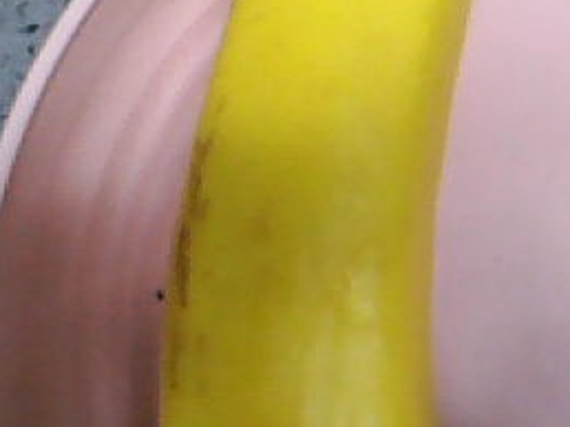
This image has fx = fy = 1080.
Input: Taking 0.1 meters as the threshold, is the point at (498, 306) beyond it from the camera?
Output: Yes.
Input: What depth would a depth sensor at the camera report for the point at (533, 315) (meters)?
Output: 0.193
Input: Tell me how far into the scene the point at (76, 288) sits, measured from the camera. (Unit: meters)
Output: 0.181
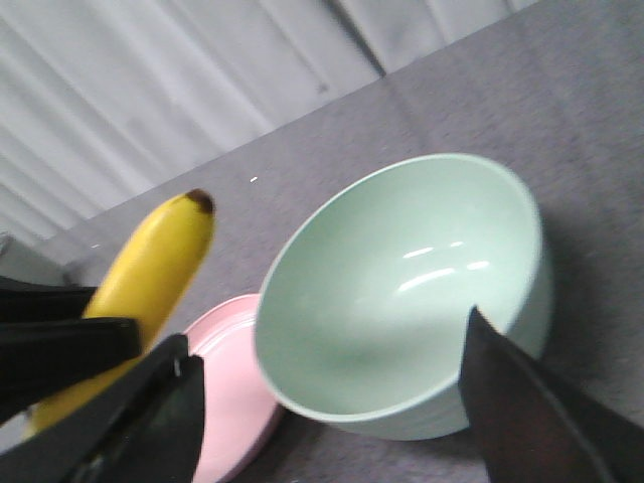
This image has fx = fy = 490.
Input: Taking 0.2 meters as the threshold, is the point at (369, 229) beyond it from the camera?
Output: Yes.
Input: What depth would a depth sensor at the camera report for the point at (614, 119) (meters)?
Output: 0.412
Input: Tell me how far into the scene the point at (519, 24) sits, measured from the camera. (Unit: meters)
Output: 0.617
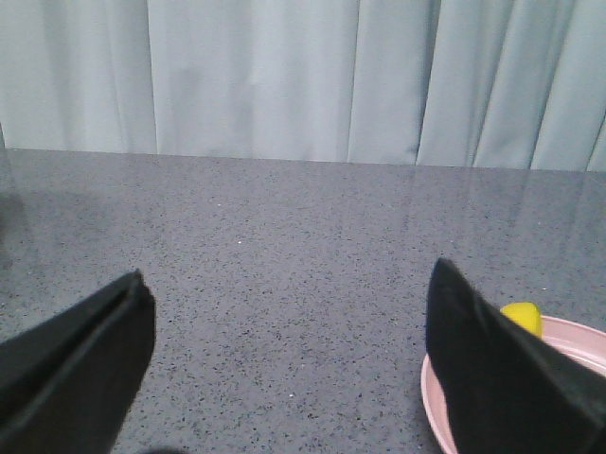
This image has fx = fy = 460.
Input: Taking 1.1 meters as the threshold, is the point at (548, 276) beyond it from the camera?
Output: No.
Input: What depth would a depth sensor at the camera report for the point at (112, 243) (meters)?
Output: 0.524
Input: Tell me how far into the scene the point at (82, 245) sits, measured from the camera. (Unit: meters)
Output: 0.518
